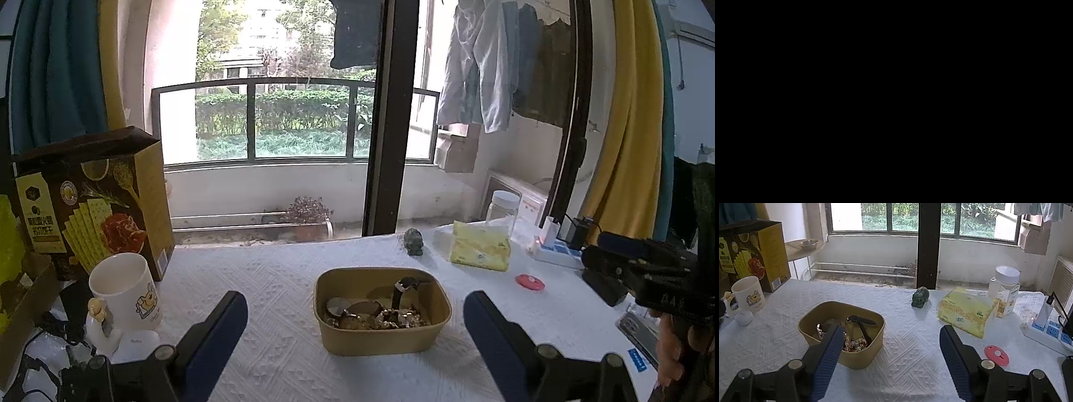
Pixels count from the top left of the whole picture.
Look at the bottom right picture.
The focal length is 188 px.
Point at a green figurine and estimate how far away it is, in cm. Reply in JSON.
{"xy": [920, 298], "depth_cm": 45.9}
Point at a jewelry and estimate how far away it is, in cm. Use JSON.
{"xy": [854, 342], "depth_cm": 34.0}
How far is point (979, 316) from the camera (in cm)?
34.3
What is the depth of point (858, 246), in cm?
214.2
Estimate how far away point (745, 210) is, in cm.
53.3
